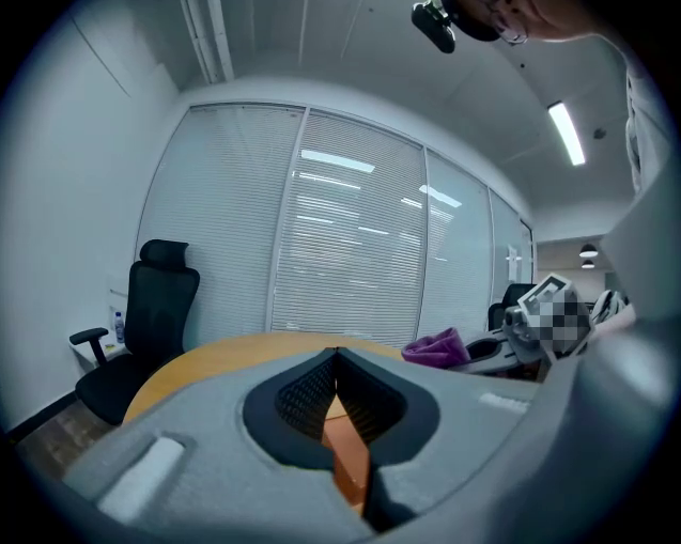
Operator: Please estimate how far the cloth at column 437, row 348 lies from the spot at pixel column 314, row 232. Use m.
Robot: 0.979
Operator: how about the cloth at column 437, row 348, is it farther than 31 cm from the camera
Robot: no
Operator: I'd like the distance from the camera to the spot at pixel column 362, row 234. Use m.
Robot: 1.117
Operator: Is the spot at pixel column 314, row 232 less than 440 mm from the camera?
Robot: no
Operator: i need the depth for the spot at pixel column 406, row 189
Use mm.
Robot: 1217
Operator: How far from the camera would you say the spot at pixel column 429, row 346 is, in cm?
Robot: 18.4
